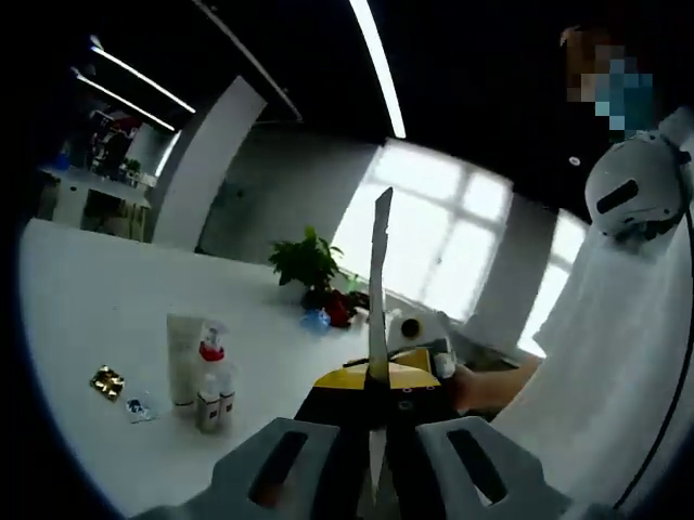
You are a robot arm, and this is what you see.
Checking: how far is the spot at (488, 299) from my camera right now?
82.7 inches
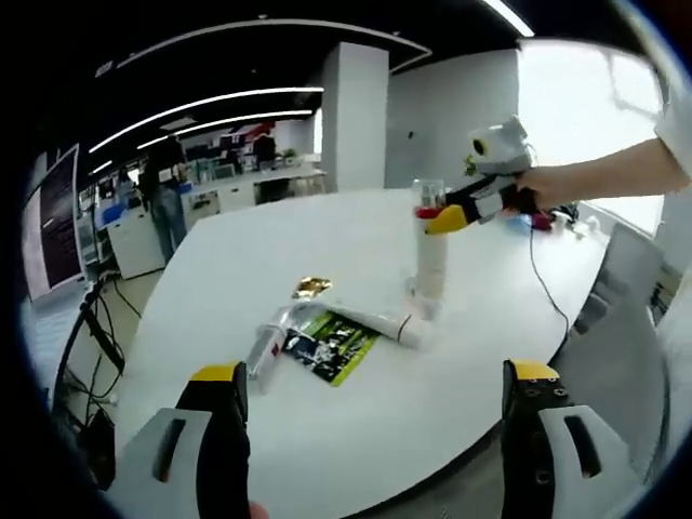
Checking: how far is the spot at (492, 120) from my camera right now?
73.6 inches
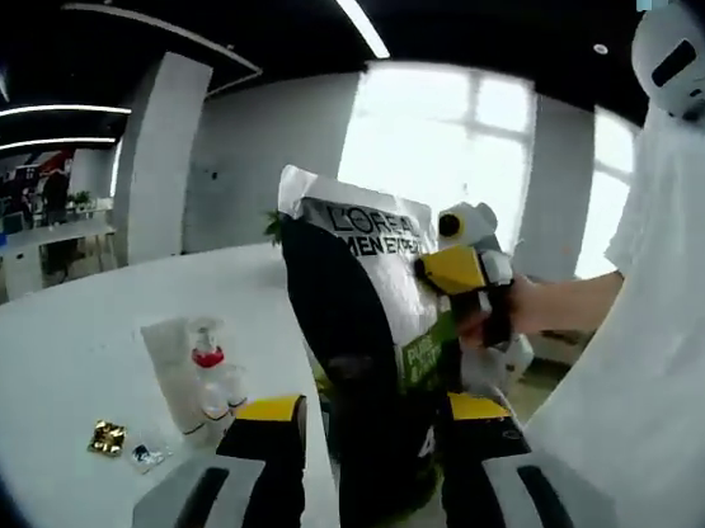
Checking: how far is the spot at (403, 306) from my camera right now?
4.2 inches
